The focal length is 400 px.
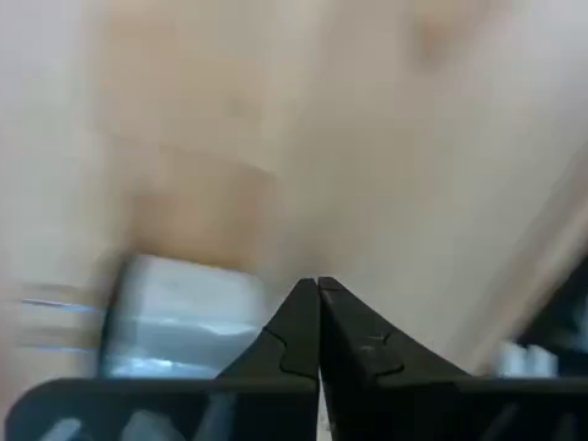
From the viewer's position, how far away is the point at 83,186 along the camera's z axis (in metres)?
0.087

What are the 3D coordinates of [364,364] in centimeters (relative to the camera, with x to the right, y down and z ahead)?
(1.1, 2.3, 6.3)

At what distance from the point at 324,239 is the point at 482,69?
2.12 inches

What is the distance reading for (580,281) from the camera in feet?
0.432

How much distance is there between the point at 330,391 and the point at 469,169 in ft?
0.211

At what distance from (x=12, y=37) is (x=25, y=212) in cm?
3.7

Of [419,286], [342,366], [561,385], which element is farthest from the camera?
[419,286]

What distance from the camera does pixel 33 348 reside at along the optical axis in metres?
0.107

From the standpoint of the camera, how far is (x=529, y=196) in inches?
4.34

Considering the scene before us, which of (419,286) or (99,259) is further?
(419,286)

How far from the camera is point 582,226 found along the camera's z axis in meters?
0.119

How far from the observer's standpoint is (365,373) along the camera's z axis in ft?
0.203

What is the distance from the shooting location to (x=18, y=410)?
0.111 ft

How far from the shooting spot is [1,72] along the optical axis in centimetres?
7.3

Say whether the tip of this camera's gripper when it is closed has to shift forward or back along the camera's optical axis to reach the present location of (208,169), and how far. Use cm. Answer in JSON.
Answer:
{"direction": "back", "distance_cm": 2.0}

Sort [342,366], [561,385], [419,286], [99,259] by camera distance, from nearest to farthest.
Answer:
[561,385] → [342,366] → [99,259] → [419,286]

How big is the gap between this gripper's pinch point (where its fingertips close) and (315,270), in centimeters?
0.6

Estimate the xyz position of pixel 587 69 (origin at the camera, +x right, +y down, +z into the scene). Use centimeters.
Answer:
(6.8, -3.5, 9.4)

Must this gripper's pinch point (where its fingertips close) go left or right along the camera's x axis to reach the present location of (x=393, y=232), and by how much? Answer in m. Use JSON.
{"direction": "right", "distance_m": 0.021}

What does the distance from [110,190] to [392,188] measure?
2.66 inches

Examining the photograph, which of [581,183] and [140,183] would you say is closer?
[140,183]

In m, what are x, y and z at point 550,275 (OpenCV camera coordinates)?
(0.082, 0.017, 0.128)

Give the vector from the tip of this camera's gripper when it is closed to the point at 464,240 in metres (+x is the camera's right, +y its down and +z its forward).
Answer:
(0.042, -0.014, 0.005)

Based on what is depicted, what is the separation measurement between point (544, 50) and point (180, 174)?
0.086 m

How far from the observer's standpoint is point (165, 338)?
0.322 ft

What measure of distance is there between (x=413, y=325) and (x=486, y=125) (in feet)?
0.215
